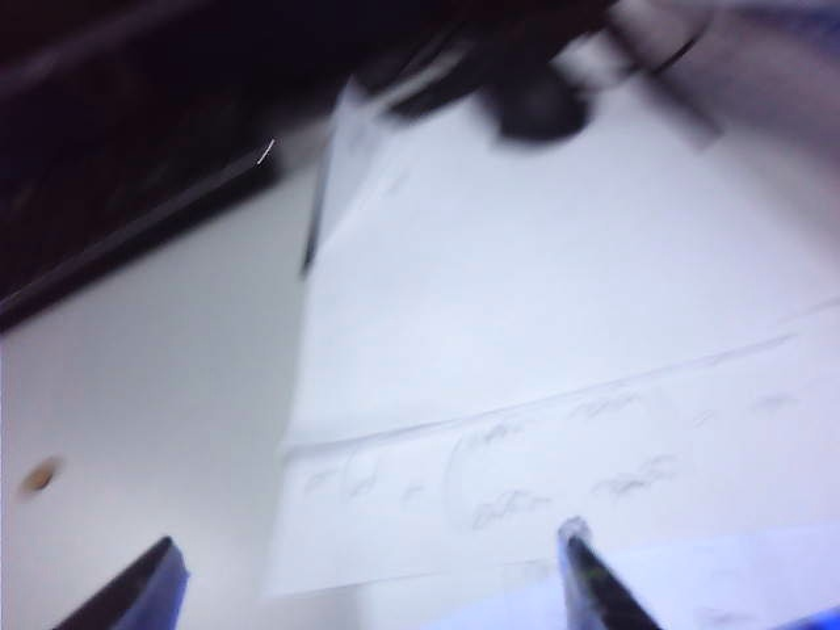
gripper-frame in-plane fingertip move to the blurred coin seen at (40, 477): Left by 20.4 cm; down by 16.3 cm
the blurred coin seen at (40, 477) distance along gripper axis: 16.3 cm
